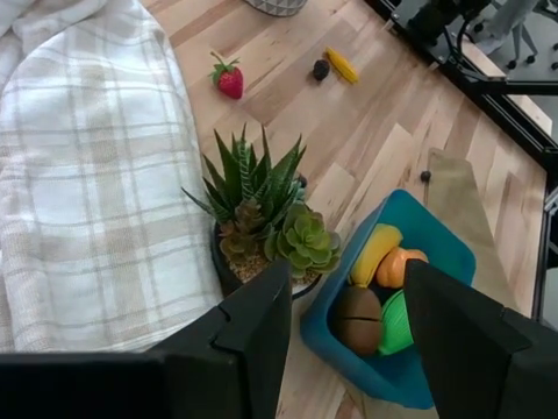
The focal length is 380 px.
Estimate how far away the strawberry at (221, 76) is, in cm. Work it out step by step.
Real size ≈ 3.7 cm
Endpoints: (210, 76), (242, 76)
Size in the image = 242 - 210 = 32 px
Distance = focal length · real size / size in the image = 380 · 3.7 / 32 = 43.9 cm
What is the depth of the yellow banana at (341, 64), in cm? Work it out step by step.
Real size ≈ 6.4 cm
Endpoints: (327, 47), (355, 81)
Size in the image = √((355 - 327)² + (81 - 47)²) = 44 px
Distance = focal length · real size / size in the image = 380 · 6.4 / 44 = 55.3 cm
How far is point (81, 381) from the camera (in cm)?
3.5
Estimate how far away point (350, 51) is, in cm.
59.0
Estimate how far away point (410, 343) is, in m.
0.375
